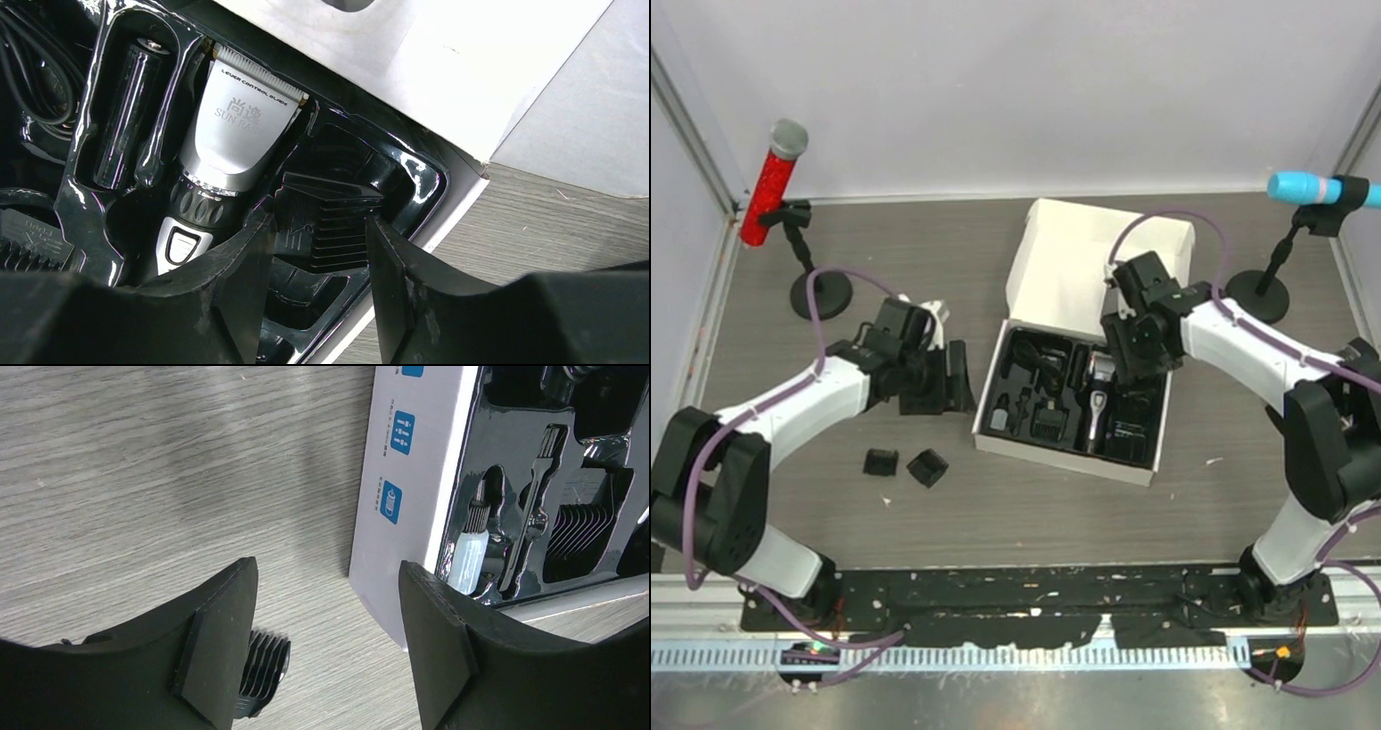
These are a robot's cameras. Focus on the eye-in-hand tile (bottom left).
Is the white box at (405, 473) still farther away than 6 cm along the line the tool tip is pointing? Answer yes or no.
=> no
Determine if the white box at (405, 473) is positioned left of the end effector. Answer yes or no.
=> no
